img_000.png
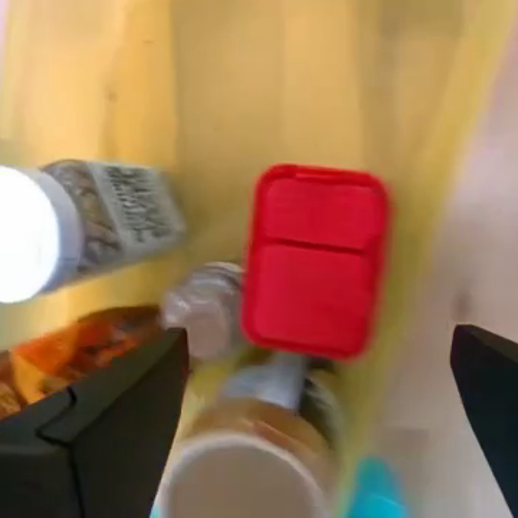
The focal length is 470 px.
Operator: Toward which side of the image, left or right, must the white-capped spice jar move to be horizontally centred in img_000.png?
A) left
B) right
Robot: B)
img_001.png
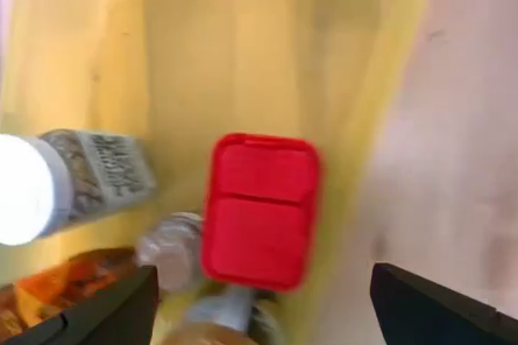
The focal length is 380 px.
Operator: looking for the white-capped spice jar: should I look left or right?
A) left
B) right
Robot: A)
